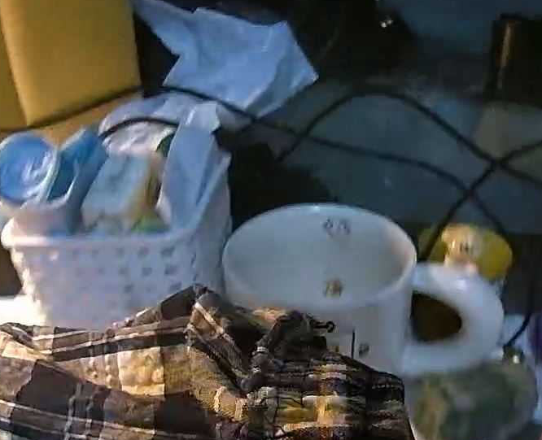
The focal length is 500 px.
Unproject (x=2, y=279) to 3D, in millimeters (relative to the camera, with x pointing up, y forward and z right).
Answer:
(-34, 305, -183)

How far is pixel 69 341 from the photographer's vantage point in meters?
0.143

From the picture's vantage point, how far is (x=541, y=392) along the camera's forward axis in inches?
9.06

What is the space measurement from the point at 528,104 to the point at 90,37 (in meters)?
0.261

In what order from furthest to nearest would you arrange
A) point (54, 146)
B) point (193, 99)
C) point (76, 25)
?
point (193, 99), point (76, 25), point (54, 146)

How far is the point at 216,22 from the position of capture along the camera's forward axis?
10.59 inches

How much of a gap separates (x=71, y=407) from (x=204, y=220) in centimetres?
11.0

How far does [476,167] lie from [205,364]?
9.59 inches

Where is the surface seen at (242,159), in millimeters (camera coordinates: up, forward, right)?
(37, 305, -17)

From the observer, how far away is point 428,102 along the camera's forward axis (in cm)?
29.4

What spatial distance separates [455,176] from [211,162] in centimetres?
15.6

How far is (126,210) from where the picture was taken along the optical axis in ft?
0.645

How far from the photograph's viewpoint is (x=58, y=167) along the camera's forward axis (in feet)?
0.639

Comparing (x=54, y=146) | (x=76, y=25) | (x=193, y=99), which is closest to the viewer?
(x=54, y=146)

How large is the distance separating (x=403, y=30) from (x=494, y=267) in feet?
0.486

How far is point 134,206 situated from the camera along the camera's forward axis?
199 mm

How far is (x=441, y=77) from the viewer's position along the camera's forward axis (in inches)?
11.32

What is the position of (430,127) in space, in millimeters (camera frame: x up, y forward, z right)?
(59, 299, 97)

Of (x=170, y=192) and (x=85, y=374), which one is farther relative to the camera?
(x=170, y=192)

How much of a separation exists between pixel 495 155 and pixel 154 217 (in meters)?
0.216

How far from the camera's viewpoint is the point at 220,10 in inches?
10.79

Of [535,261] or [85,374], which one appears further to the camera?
[535,261]

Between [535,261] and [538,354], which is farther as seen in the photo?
[535,261]
